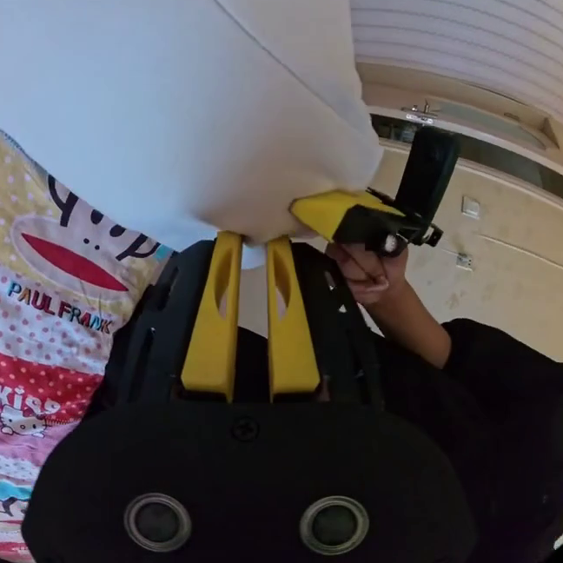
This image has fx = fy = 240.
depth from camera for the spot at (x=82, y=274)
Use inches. 8.6
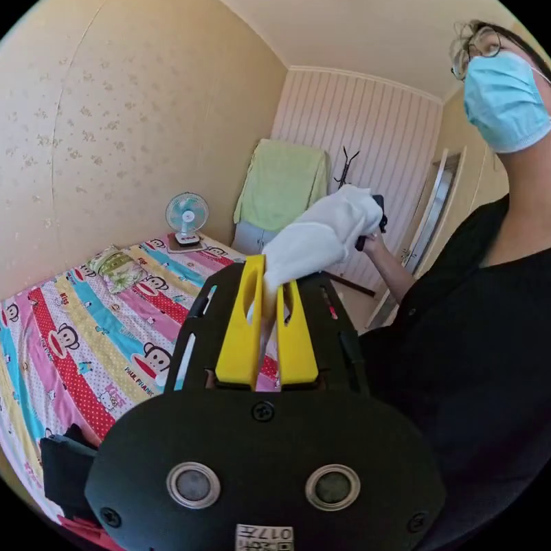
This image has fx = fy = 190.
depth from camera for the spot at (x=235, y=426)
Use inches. 1.8
